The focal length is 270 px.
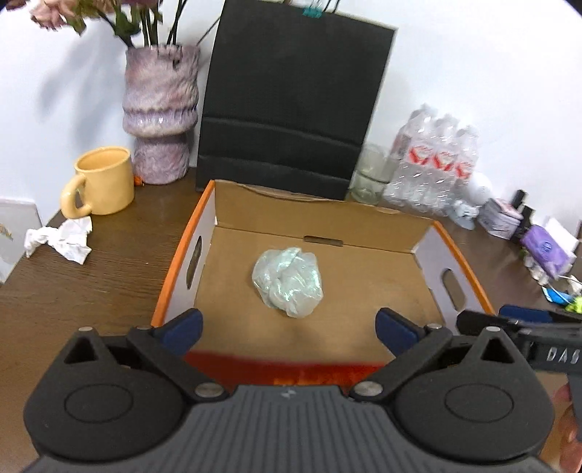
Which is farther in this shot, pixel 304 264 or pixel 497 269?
pixel 497 269

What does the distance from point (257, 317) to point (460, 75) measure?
0.593 metres

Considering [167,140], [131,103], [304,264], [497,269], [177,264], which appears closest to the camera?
[177,264]

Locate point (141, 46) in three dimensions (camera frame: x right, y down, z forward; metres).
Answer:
(-0.212, -0.284, 0.270)

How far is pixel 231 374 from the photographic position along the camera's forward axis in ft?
0.504

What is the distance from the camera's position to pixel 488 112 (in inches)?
17.58

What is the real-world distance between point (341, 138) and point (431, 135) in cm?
22.4

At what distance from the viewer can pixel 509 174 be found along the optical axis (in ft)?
1.793

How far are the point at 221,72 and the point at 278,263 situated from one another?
0.936 ft

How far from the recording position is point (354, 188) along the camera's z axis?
53.1 cm

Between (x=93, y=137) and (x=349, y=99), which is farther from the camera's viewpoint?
(x=93, y=137)

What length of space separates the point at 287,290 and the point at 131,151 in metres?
0.462

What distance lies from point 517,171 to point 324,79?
0.619m

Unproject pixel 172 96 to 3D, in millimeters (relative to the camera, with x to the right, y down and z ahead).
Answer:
(-174, -220, 337)

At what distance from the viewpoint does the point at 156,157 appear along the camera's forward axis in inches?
15.75

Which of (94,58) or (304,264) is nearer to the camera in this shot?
(304,264)

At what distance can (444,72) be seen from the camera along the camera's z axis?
40.4 cm

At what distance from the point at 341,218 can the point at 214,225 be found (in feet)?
0.570

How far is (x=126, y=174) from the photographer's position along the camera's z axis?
345mm

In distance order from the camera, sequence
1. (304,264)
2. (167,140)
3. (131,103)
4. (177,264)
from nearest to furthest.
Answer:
(177,264), (304,264), (131,103), (167,140)

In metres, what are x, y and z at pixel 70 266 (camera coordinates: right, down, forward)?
(-0.273, 0.028, 0.257)

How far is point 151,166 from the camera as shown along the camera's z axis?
40.7cm

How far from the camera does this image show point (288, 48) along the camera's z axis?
1.023 ft
